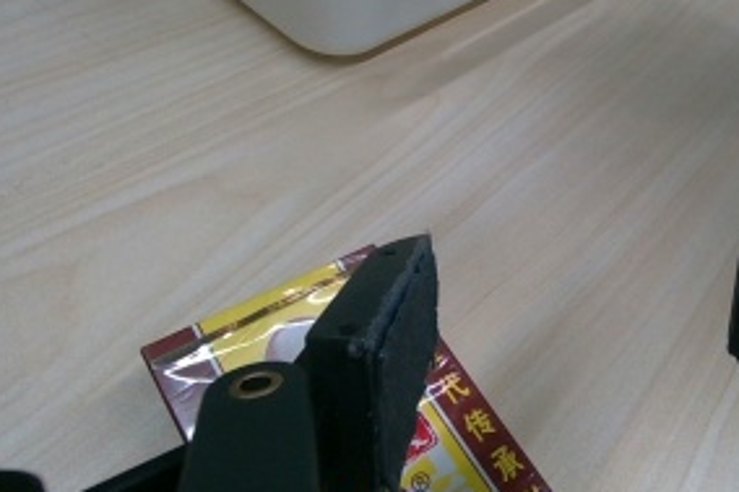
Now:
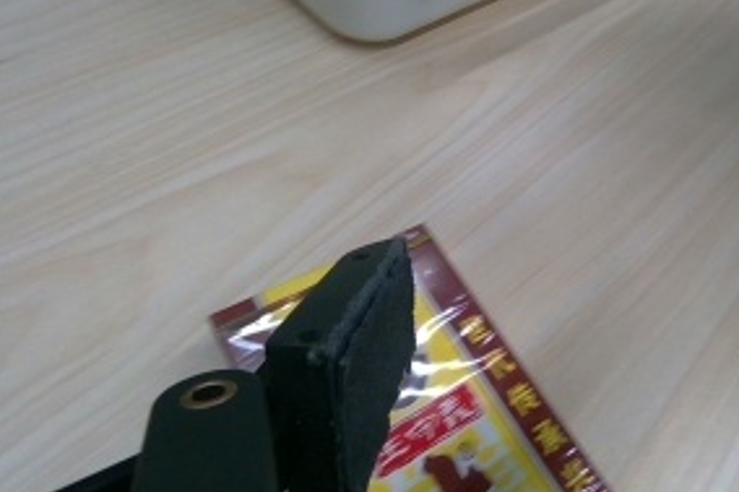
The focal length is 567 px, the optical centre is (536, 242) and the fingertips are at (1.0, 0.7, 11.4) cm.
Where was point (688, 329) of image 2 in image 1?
[647, 343]
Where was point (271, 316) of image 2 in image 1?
[212, 346]
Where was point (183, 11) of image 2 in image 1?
[116, 21]
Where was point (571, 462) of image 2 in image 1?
[530, 488]
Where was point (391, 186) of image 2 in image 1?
[341, 204]
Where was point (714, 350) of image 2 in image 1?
[674, 364]
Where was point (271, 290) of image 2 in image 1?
[212, 317]
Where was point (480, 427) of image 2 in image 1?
[434, 456]
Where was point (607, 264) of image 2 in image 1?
[565, 280]
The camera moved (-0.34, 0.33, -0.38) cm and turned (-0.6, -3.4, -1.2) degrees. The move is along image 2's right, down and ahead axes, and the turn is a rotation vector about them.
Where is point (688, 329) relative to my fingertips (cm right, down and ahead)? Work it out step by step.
In image 1: (647, 343)
Lens distortion: small
Without the rotation = (647, 343) rotated by (0.6, 3.4, 1.2) degrees = (680, 341)
Disparity in y = 341 − 329 = 12 px
Pixels from centre = 341 − 242 = 99 px
Depth = (focal length × move down − pixels from centre × move ahead) / disparity = (567 × 0.33 − 99 × (-0.38)) / 12 = (187.11 − (-37.62)) / 12 = 224.73 / 12 = 18.7 cm
Right of the camera = (x − centre x) × depth / focal length = (688 − 536) × 18.7 / 567 = 5.0 cm
Down from the camera = (y − centre y) × depth / focal length = (329 − 242) × 18.7 / 567 = 2.9 cm
From the fingertips = (right, down, depth) − fingertips = (5.0, 2.9, 18.7) − (1.0, 0.7, 11.4) = (4.0, 2.2, 7.3) cm
Would the fingertips close on that exact spot? no
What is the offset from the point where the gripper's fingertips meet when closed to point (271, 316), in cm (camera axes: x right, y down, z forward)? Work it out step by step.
In image 1: (212, 346)
Lens distortion: small, but the point shifts too little to triangulate reliably
Depth by eye ≈ 13.7 cm
Right of the camera = (x − centre x) × depth / focal length = (271 − 536) × 13.7 / 567 = -6.4 cm
Down from the camera = (y − centre y) × depth / focal length = (316 − 242) × 13.7 / 567 = 1.8 cm
From the fingertips = (right, down, depth) − fingertips = (-6.4, 1.8, 13.7) − (1.0, 0.7, 11.4) = (-7.4, 1.1, 2.3) cm
Would the fingertips close on that exact spot? no
